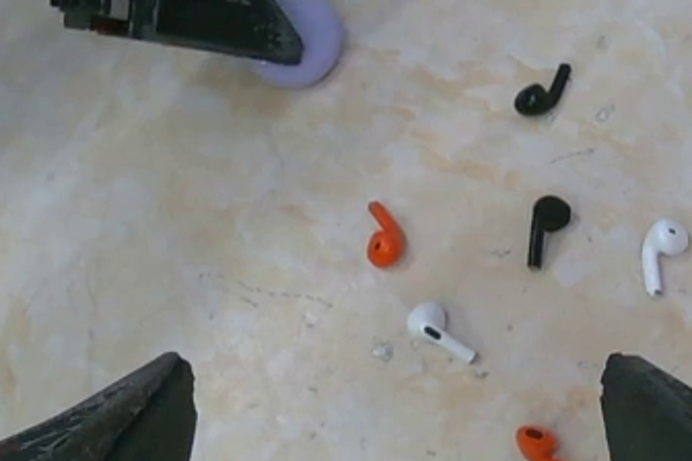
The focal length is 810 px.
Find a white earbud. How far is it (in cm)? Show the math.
Location: (668, 241)
Edge pixels: (645, 279), (677, 222)
Size in the image = √((677 − 645)² + (279 − 222)²) = 65 px
Real size ≈ 2.7 cm
Depth = focal length × real size / size in the image = 810 × 2.7 / 65 = 33.6 cm
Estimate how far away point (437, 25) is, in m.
0.401
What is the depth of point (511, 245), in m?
0.350
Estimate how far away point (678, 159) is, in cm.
34.9
